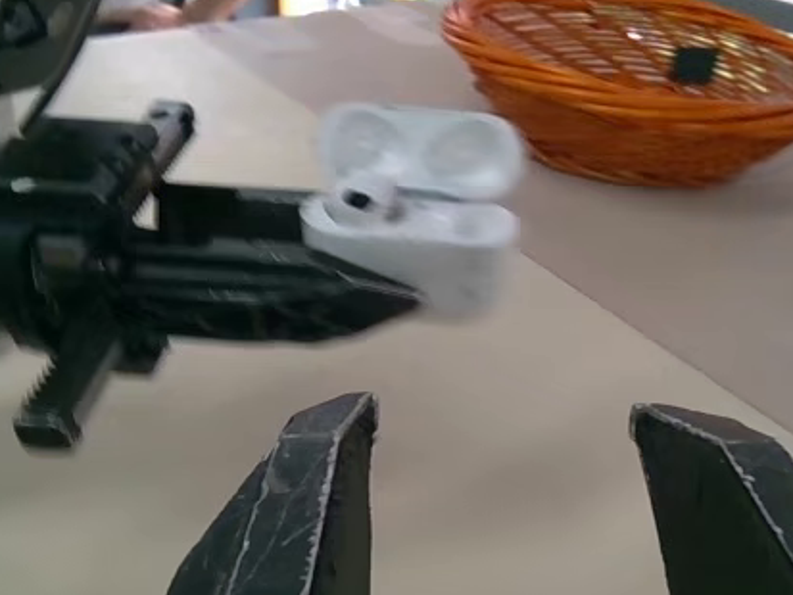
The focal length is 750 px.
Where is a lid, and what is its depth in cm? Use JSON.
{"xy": [440, 152], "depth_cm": 19.0}
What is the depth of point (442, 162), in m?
0.19
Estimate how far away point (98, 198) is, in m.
0.18
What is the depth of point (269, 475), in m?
0.08
